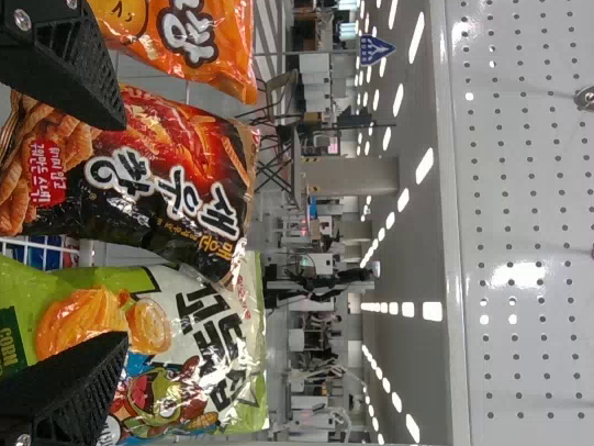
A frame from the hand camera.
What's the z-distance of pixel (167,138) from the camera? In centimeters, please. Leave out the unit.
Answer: 36
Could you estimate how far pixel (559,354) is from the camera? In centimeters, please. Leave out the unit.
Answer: 37
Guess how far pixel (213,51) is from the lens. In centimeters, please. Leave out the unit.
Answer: 39
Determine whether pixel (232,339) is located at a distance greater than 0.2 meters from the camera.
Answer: yes
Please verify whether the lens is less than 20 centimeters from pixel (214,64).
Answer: no
